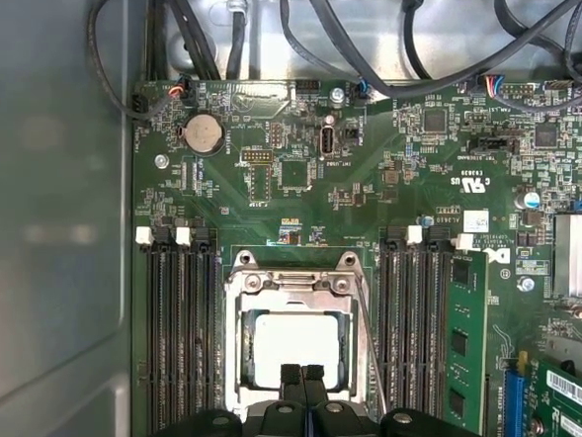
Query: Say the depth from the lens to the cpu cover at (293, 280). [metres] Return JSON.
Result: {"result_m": 0.204}
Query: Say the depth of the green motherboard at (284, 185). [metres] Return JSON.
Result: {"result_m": 0.211}
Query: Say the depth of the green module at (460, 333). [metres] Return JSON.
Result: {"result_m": 0.188}
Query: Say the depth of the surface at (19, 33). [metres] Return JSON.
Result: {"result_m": 0.130}
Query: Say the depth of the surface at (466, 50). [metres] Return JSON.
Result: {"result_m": 0.224}
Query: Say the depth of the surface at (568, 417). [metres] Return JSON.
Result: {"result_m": 0.165}
